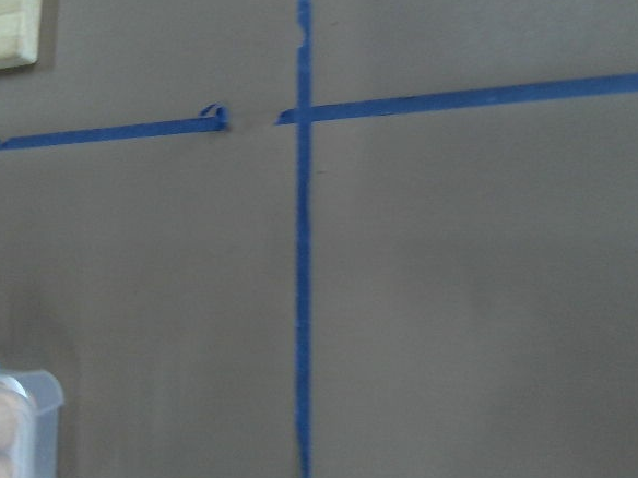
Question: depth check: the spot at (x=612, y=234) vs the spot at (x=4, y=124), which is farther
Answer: spot at (x=4, y=124)

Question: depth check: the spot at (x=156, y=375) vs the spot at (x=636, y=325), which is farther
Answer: spot at (x=156, y=375)

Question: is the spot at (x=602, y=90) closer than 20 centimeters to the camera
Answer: no

